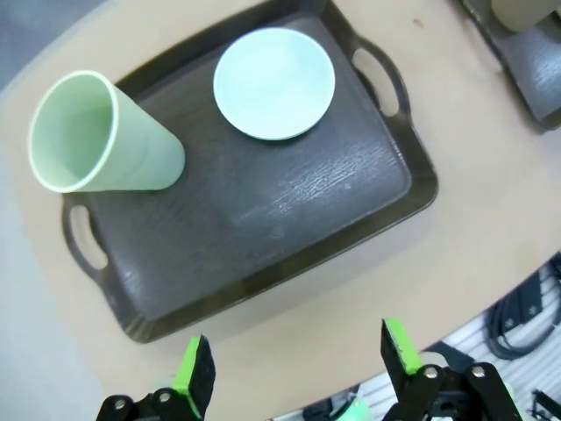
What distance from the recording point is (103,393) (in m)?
0.37

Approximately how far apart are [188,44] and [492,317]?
0.63m

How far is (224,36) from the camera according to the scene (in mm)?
320

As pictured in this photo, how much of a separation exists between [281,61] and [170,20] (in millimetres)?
179

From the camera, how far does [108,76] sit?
13.13 inches

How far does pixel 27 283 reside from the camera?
0.36 metres

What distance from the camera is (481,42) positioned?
30.6 centimetres

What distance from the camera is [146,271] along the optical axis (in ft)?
1.12

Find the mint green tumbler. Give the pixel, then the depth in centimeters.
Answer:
[97,135], 25.3 centimeters

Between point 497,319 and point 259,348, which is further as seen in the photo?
point 497,319

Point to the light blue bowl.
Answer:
(273, 83)

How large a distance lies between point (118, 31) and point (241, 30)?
0.558 ft

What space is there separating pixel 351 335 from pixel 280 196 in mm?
174

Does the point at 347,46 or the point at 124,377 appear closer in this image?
the point at 347,46

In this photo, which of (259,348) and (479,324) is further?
(479,324)

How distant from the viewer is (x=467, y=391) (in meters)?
0.08

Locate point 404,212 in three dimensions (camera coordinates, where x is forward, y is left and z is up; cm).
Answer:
(30.5, -12.5, 0.4)

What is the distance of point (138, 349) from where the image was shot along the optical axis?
1.157 ft

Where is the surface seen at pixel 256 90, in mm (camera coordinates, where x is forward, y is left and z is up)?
(270, 22, 112)
